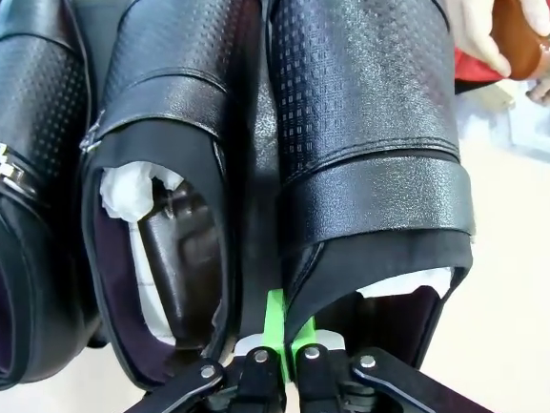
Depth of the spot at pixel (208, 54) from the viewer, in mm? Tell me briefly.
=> Roughly 131 mm from the viewpoint.
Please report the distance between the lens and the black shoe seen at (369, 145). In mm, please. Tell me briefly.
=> 103 mm from the camera.
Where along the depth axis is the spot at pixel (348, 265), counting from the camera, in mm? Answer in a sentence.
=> The depth is 102 mm.
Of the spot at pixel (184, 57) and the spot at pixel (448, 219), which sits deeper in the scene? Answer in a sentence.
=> The spot at pixel (184, 57) is the farther one.
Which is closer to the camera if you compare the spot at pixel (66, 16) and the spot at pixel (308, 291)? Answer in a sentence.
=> The nearer one is the spot at pixel (308, 291).
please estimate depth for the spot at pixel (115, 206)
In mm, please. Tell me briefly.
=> Looks like 144 mm.
